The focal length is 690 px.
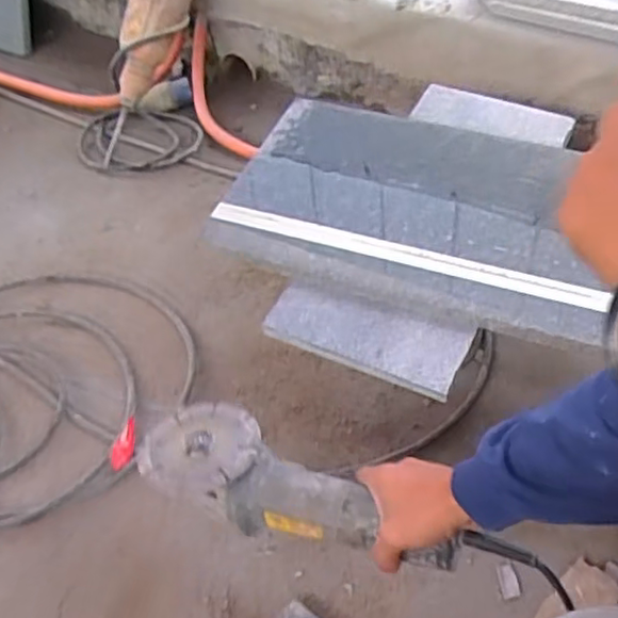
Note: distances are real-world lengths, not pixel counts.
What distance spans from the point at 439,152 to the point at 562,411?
430 mm

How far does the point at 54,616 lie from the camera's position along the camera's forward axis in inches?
28.03

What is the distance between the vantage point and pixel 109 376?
2.934ft

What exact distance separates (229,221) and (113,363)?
0.284 m

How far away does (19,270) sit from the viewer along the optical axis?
1.045m

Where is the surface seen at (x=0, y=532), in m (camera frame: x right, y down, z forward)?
(-0.335, 0.244, 0.770)

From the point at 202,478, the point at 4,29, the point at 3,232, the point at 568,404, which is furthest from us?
the point at 4,29

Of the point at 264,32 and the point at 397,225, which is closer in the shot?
the point at 397,225

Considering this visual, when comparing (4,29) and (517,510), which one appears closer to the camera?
(517,510)

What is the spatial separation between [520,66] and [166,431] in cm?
76.5

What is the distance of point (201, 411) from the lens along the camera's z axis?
2.153 ft

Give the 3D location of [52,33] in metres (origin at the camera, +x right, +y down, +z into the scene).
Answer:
(-0.502, -0.541, 1.412)

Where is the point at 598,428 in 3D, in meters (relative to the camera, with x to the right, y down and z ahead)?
(0.176, 0.073, 0.405)

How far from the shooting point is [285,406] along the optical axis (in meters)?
0.861

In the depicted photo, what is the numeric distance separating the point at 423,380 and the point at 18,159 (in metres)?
0.869

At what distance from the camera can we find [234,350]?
3.051ft

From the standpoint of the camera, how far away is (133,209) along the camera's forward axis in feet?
3.632

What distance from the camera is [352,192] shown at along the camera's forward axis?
0.772m

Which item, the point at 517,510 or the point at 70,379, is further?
the point at 70,379

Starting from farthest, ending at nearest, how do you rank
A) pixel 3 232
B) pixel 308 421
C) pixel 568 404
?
pixel 3 232, pixel 308 421, pixel 568 404

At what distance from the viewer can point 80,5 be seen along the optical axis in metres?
1.339

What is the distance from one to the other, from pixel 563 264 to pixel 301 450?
0.366 metres

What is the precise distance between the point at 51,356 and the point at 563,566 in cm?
67.2
